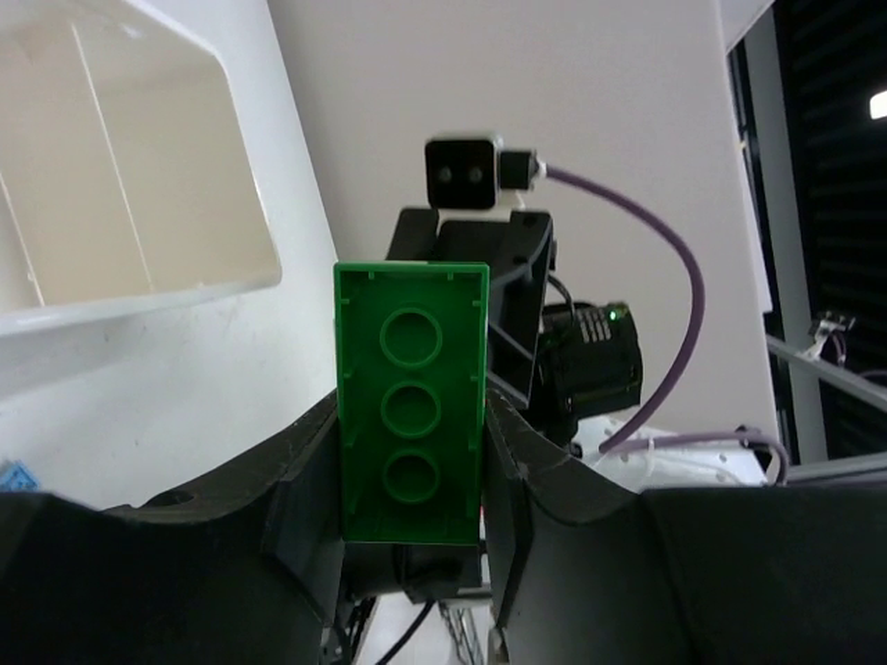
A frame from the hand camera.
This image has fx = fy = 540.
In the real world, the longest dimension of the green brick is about 6.3cm.
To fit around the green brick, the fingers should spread 3.1cm.
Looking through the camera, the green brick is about 11.6cm away.
